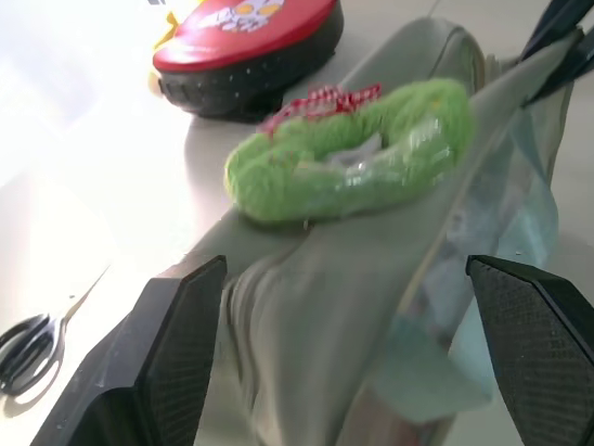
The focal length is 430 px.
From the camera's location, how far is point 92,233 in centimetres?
41.3

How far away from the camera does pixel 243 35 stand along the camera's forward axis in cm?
43.5

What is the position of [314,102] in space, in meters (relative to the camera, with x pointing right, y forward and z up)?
(0.009, 0.204, 0.056)

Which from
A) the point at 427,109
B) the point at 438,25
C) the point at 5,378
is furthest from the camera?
the point at 5,378

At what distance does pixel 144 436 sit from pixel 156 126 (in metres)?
0.49

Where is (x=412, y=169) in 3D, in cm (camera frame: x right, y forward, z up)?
(4.3, 16.0, 2.0)

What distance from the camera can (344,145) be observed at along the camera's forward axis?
189 mm

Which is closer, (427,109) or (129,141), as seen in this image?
(427,109)

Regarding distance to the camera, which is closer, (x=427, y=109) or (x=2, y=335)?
(x=427, y=109)

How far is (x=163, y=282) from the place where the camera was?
79 mm

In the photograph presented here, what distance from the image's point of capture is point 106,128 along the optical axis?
540 mm

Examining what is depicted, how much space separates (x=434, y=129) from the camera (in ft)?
0.53

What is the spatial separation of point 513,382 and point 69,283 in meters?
0.38

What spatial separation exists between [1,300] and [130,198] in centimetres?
14.6

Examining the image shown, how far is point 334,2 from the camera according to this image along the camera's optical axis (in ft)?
1.46

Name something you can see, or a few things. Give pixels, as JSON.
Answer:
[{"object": "green pouch", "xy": [319, 334]}, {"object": "green plush keychain", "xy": [351, 162]}]

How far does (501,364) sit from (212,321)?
2.41 inches

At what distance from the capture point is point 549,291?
0.238ft
